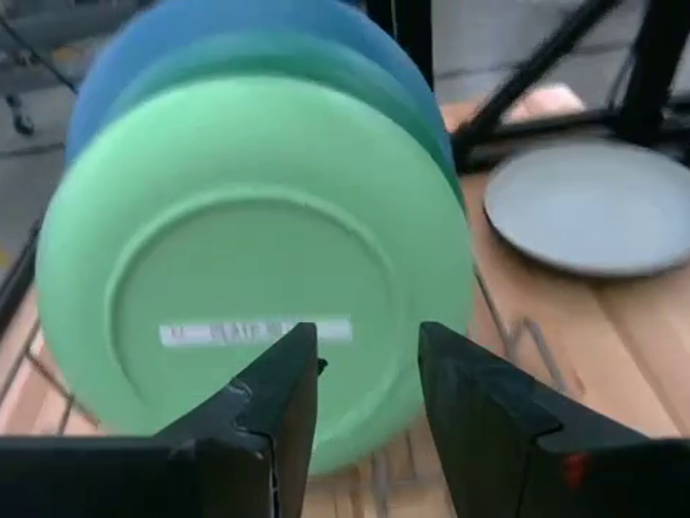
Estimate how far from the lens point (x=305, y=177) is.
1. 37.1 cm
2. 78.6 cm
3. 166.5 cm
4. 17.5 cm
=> 4
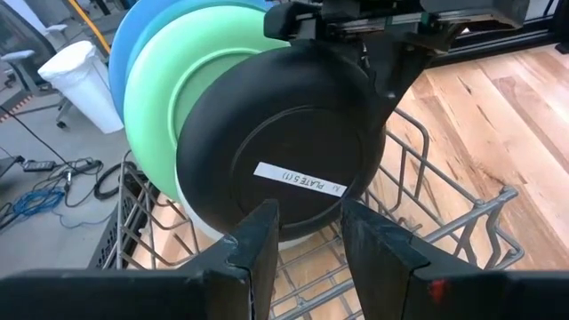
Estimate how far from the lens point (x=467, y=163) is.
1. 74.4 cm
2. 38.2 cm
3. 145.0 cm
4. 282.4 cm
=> 2
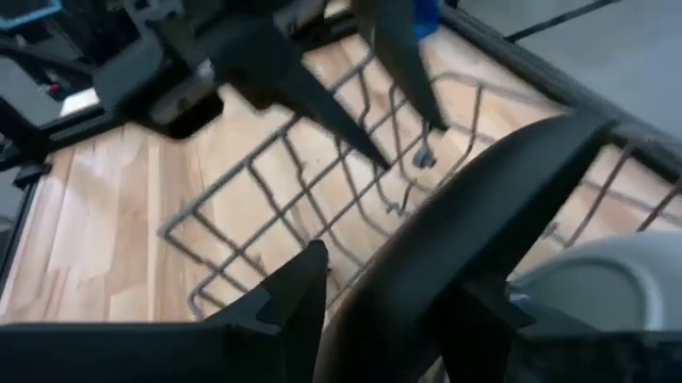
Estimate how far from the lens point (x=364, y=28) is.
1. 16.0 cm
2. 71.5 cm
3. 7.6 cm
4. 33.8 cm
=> 1
